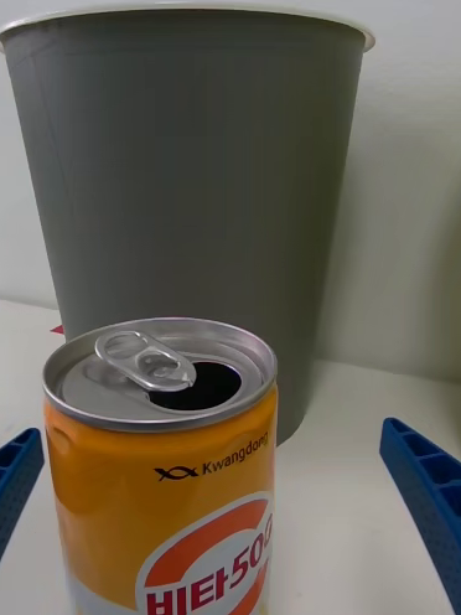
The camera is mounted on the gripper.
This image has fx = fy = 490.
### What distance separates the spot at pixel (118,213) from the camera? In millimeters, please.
about 231 millimeters

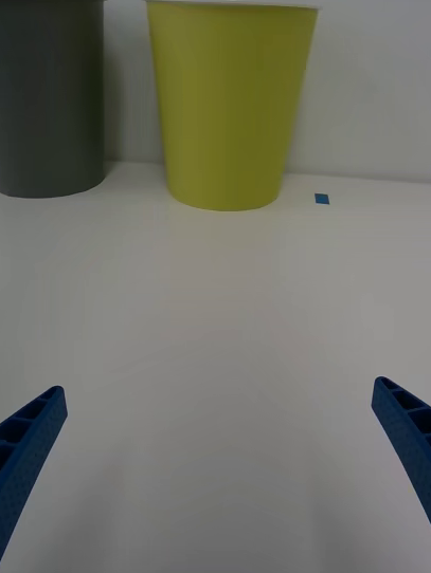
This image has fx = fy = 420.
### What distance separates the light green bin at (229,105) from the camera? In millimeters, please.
about 458 millimeters

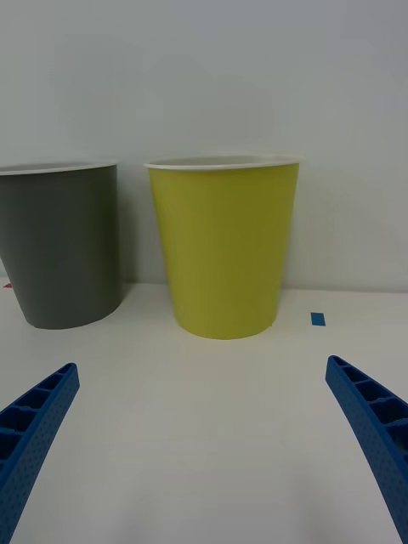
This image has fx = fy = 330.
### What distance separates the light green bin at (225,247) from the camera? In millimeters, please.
about 404 millimeters

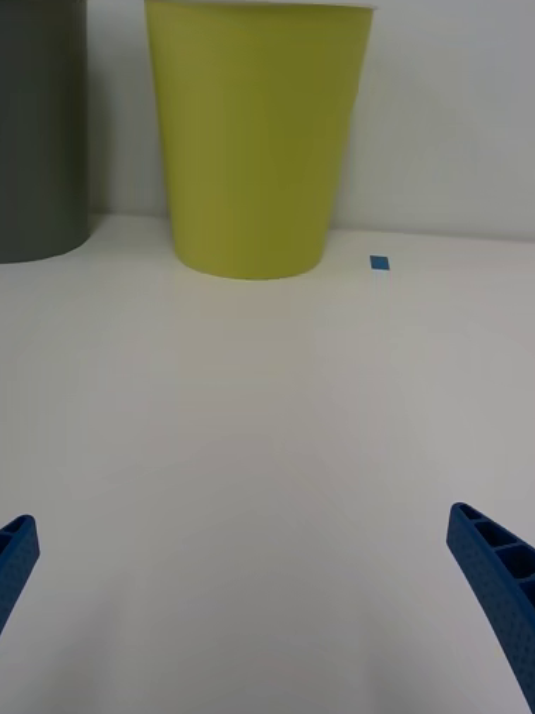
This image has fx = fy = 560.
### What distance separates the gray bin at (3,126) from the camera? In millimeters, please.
about 477 millimeters

